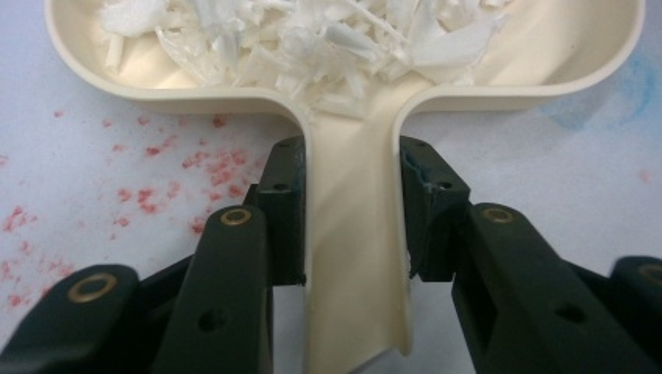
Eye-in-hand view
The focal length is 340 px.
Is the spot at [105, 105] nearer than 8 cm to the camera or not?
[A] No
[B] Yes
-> [A] No
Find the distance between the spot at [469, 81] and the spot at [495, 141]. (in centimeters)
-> 2.2 cm
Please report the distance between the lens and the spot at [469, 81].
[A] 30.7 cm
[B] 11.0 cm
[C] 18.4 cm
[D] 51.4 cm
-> [B] 11.0 cm
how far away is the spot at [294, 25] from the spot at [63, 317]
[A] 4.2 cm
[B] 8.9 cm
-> [B] 8.9 cm
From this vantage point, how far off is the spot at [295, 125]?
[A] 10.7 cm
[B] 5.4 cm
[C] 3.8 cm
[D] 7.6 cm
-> [A] 10.7 cm
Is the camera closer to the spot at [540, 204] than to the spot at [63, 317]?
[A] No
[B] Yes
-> [A] No
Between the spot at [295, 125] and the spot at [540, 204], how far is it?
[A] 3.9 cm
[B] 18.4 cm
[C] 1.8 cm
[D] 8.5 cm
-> [D] 8.5 cm
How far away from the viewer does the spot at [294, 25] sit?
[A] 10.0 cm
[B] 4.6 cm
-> [A] 10.0 cm
